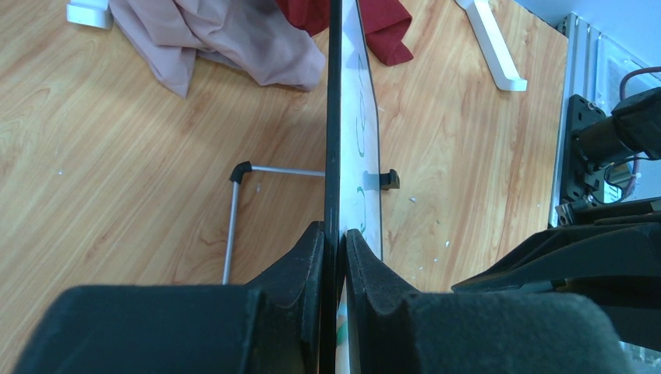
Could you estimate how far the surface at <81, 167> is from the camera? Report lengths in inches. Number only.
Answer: 11.2
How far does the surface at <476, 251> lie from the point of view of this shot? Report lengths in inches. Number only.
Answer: 15.5
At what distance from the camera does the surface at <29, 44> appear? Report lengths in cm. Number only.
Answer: 30.0
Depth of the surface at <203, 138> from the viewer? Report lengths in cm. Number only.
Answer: 32.7
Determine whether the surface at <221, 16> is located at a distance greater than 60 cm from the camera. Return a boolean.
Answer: false
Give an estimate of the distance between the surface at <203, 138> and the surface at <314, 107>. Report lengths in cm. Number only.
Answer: 12.6
